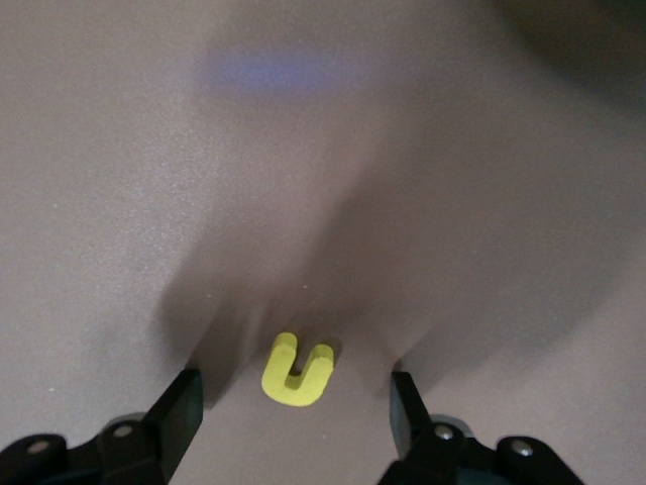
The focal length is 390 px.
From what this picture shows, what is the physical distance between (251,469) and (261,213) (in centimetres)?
11.0

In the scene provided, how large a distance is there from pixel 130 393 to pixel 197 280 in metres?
0.056

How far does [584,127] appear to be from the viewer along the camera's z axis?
4.86 inches

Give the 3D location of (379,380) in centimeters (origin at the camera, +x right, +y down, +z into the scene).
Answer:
(2.1, 5.3, 15.1)

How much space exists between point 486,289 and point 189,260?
0.345 feet

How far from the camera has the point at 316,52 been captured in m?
0.116

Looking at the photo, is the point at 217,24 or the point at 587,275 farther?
the point at 587,275

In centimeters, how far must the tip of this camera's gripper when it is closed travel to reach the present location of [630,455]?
14.3

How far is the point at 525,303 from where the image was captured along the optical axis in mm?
142

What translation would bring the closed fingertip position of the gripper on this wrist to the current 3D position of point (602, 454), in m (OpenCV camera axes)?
(0.128, 0.029, 0.001)

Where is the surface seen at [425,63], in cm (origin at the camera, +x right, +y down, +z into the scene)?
(3.0, -5.4, 11.7)

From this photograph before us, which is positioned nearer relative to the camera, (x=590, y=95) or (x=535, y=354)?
(x=590, y=95)

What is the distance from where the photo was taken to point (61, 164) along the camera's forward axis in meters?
0.124

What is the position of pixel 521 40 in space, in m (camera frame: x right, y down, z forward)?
(0.058, -0.061, 0.115)

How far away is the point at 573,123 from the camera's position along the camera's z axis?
12.3 cm

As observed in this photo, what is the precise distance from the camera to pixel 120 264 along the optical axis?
13.5 cm

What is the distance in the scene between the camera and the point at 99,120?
120mm

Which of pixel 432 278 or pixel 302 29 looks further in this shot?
pixel 432 278

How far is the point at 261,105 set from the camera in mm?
120

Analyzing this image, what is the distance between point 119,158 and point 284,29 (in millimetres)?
65

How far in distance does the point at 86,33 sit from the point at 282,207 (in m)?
0.076

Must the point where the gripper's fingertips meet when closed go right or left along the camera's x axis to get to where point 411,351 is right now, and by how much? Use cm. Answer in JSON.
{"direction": "right", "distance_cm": 4.3}

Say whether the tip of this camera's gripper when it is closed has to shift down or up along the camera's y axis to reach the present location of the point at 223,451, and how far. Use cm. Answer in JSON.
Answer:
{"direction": "down", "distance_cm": 2.5}

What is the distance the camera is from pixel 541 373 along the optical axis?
151 mm

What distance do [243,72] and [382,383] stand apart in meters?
0.120
